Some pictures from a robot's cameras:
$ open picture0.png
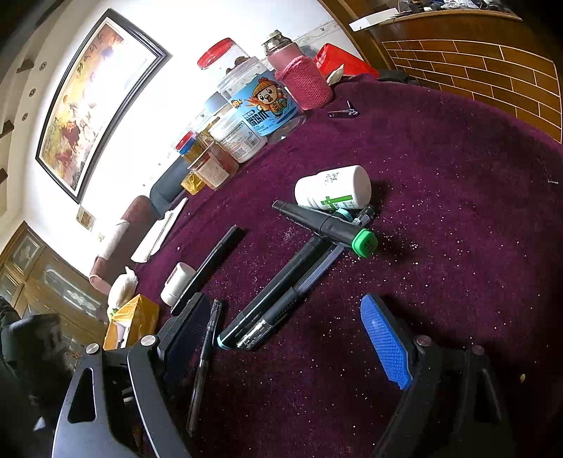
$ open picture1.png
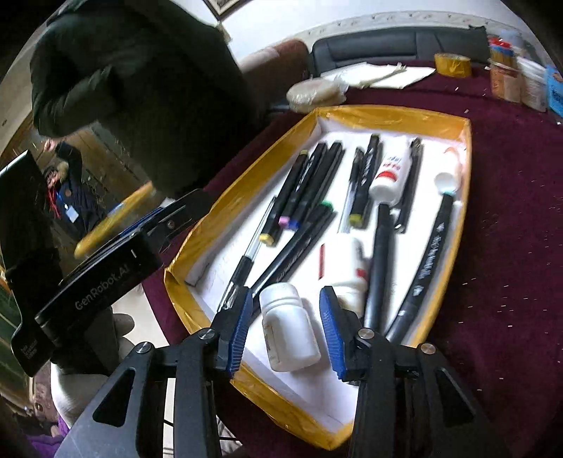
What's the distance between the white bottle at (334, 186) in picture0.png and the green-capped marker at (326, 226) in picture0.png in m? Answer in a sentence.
The white bottle at (334, 186) in picture0.png and the green-capped marker at (326, 226) in picture0.png sit about 0.036 metres from each other.

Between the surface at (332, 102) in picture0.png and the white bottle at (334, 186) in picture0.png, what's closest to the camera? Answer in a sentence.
Of the surface at (332, 102) in picture0.png and the white bottle at (334, 186) in picture0.png, nearest the camera position is the white bottle at (334, 186) in picture0.png.

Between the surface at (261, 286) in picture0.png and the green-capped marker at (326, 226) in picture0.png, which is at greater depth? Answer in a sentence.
Seen from the camera, of the surface at (261, 286) in picture0.png and the green-capped marker at (326, 226) in picture0.png the further one is the surface at (261, 286) in picture0.png.

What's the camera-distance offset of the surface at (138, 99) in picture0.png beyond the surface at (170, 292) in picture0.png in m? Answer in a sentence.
The camera's distance to the surface at (138, 99) in picture0.png is greater than its distance to the surface at (170, 292) in picture0.png by 0.980 metres.

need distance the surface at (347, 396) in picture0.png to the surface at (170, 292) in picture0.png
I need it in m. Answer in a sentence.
The actual distance between the surface at (347, 396) in picture0.png and the surface at (170, 292) in picture0.png is close to 0.245 metres.

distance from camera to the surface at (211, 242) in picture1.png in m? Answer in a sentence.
The camera sees the surface at (211, 242) in picture1.png at a depth of 0.247 metres.

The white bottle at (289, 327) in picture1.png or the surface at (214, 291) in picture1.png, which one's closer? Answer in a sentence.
From the camera's viewpoint, the closer of the surface at (214, 291) in picture1.png and the white bottle at (289, 327) in picture1.png is the white bottle at (289, 327) in picture1.png.

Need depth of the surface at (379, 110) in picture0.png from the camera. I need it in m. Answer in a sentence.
In camera coordinates, the surface at (379, 110) in picture0.png has a depth of 0.212 metres.

